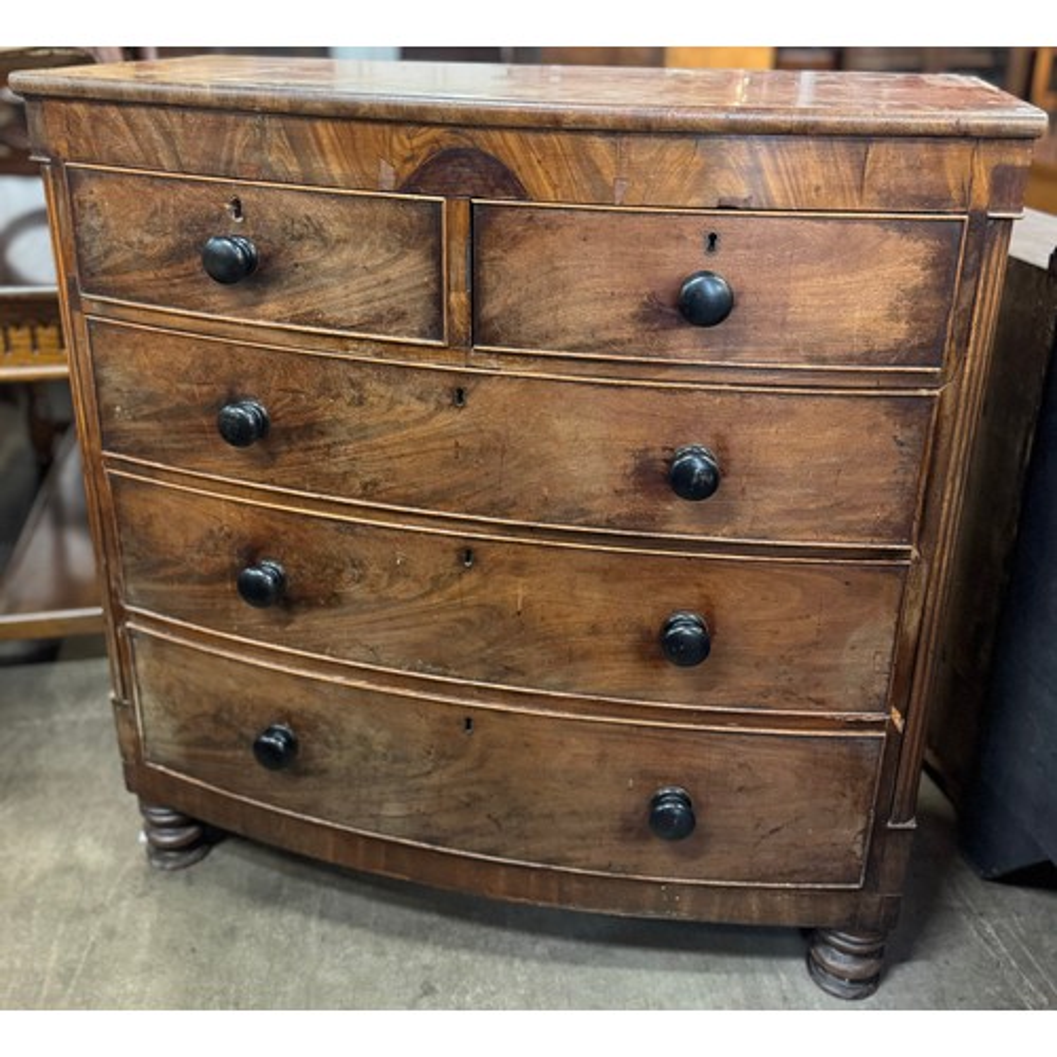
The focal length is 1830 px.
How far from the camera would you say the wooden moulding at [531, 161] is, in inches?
75.8 inches.
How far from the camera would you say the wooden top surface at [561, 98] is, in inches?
77.4 inches.
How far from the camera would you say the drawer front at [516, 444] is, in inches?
80.6 inches.
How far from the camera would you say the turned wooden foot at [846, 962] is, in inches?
90.6 inches.
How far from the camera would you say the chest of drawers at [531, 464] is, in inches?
80.8 inches.
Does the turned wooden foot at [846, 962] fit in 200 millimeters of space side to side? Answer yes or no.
Yes.
